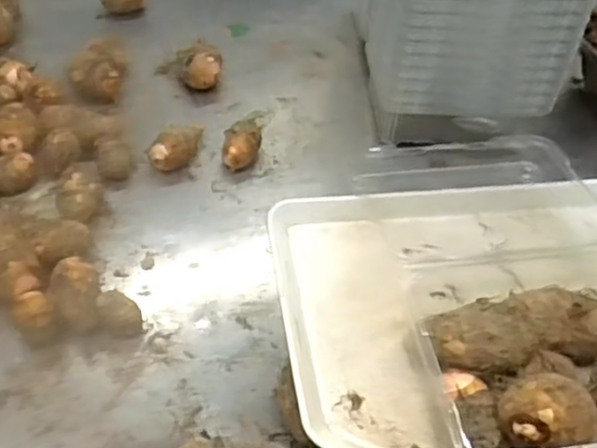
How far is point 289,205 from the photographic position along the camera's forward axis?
52.6cm

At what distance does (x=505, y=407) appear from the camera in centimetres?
40.2

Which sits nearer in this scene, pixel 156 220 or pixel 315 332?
pixel 315 332

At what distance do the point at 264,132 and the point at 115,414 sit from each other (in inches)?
14.43

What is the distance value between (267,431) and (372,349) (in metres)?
0.132

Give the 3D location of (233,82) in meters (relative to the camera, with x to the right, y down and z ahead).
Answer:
(-0.083, -0.172, 0.838)

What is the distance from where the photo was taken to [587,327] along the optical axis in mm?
456

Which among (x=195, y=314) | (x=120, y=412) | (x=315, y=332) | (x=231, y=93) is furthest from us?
(x=231, y=93)

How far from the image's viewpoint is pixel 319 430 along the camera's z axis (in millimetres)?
420

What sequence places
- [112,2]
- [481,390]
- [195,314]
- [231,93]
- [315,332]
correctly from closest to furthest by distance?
[481,390] < [315,332] < [195,314] < [231,93] < [112,2]

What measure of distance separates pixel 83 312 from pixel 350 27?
537 millimetres

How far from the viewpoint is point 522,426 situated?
0.396 metres

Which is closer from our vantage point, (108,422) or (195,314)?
(108,422)

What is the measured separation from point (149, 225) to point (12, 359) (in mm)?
185

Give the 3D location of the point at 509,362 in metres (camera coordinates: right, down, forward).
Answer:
(0.125, 0.085, 0.424)

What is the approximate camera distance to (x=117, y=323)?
1.838ft

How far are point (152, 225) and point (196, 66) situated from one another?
8.63 inches

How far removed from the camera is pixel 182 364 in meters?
0.567

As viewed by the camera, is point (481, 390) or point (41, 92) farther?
point (41, 92)

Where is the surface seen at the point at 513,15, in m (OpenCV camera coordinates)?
(0.187, -0.184, 0.646)

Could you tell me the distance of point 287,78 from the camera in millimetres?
832

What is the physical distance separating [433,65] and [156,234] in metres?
0.313

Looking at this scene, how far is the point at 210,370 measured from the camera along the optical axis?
568mm
